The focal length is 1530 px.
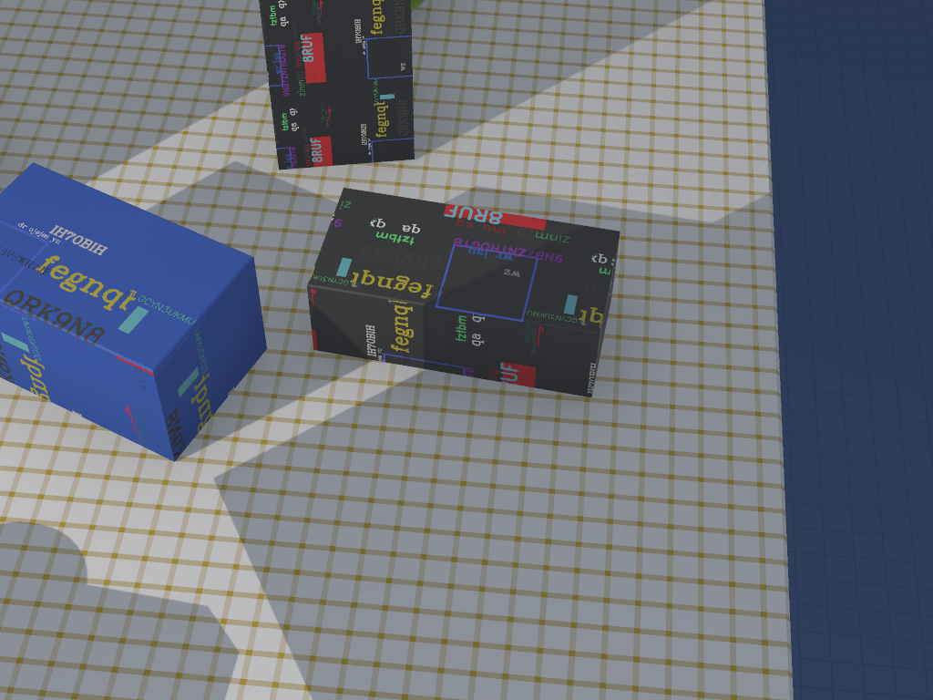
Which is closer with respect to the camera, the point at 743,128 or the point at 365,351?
the point at 365,351

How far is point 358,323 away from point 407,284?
0.031m

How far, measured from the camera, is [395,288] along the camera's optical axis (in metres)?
0.689

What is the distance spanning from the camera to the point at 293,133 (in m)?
0.785

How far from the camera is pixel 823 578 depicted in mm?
1427

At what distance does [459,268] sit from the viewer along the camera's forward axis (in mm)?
697

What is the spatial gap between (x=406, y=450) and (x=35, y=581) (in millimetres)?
170

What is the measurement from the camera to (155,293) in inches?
26.03

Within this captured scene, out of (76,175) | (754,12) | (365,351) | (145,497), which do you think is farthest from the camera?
(754,12)

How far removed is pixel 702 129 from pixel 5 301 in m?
0.381

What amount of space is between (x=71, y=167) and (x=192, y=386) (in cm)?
19.5

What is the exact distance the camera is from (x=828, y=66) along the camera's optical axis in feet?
6.199

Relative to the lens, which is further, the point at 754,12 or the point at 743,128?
the point at 754,12

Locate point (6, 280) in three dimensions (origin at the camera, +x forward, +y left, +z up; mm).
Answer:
(665, 200, 30)

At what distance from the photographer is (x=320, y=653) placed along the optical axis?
625 millimetres

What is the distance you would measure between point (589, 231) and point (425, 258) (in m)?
0.079

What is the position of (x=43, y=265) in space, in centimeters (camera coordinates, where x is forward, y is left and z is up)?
(67.1, 18.6, 3.7)

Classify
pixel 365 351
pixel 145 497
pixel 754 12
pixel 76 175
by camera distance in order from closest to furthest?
pixel 145 497 → pixel 365 351 → pixel 76 175 → pixel 754 12

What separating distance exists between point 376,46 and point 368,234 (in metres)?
0.102

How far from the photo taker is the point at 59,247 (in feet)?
2.224

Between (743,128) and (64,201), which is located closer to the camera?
(64,201)

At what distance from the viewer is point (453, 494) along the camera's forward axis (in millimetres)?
676

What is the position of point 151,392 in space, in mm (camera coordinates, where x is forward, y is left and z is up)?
(648, 134, -18)
